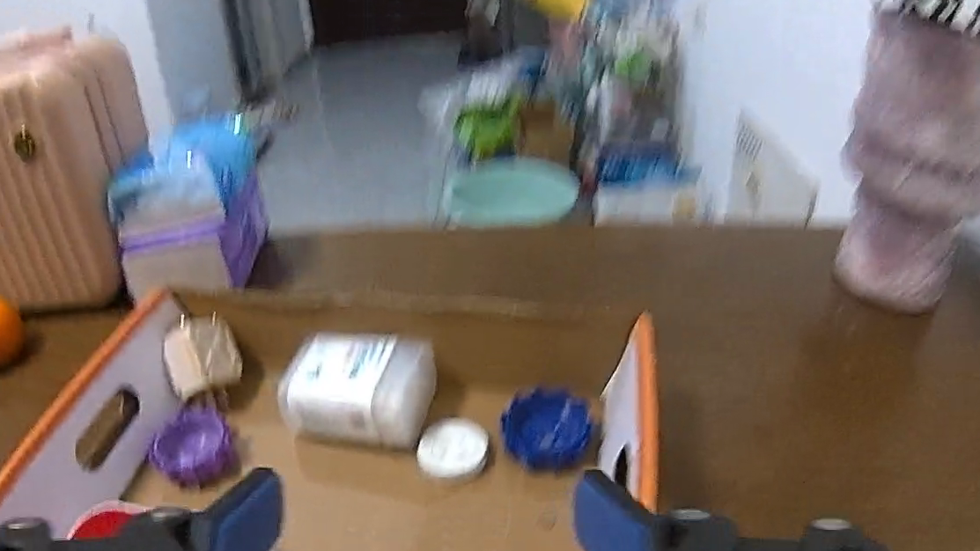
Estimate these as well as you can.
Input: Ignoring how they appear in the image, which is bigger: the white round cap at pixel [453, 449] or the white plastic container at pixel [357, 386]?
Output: white plastic container
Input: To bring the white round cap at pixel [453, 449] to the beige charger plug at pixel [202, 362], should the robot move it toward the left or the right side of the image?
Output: left
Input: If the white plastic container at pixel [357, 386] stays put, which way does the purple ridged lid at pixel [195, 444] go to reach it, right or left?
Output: right
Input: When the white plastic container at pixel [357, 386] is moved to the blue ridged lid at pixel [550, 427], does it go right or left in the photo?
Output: right
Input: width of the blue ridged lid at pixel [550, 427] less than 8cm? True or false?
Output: true
